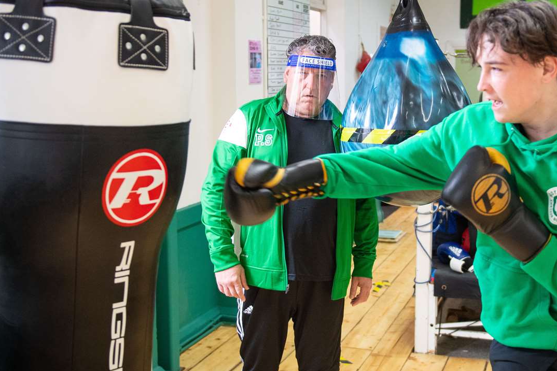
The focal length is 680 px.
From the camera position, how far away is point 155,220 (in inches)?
50.5

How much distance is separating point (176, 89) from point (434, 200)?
770 mm

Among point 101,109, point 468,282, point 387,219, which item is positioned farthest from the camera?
point 387,219

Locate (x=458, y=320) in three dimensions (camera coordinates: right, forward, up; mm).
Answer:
(1025, 3808, -771)

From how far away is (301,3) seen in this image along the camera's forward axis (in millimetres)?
4524

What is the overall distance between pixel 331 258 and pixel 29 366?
3.52 feet

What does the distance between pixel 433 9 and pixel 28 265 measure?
7826 mm

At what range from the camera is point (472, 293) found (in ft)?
10.6

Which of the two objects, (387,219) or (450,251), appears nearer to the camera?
(450,251)

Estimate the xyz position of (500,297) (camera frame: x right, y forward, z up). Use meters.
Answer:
(0.47, 1.40, -0.24)

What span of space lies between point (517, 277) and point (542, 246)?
0.15 meters

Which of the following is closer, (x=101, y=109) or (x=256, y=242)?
(x=101, y=109)

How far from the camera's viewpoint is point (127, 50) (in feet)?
3.80

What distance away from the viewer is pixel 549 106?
1.30 m

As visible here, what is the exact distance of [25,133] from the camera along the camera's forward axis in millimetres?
1153

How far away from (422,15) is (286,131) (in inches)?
23.0

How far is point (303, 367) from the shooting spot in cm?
221

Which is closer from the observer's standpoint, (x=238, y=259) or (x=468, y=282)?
(x=238, y=259)

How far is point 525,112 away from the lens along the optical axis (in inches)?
50.7

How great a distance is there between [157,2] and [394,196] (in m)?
0.74

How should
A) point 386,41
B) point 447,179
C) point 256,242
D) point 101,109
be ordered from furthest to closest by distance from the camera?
1. point 256,242
2. point 386,41
3. point 447,179
4. point 101,109

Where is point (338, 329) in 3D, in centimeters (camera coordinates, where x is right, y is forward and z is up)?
(20, 222, -47)

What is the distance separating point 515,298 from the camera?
4.48 ft
